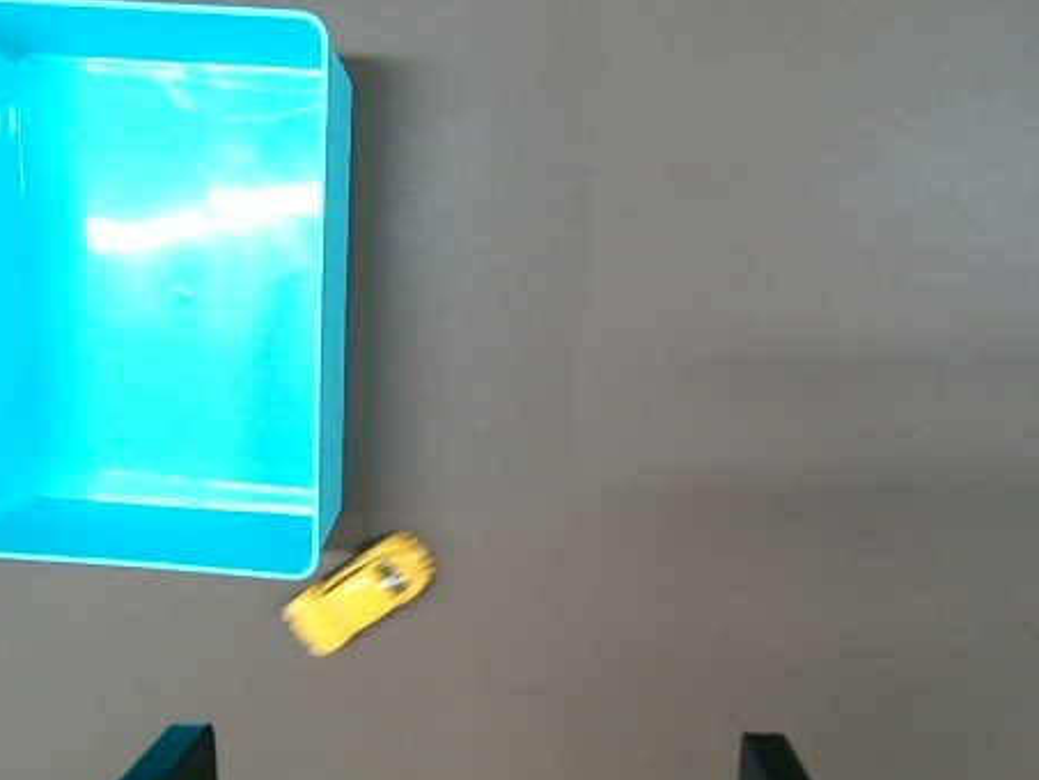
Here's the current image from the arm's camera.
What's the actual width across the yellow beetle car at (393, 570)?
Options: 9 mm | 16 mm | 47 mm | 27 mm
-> 47 mm
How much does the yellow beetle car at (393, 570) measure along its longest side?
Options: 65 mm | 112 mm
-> 112 mm
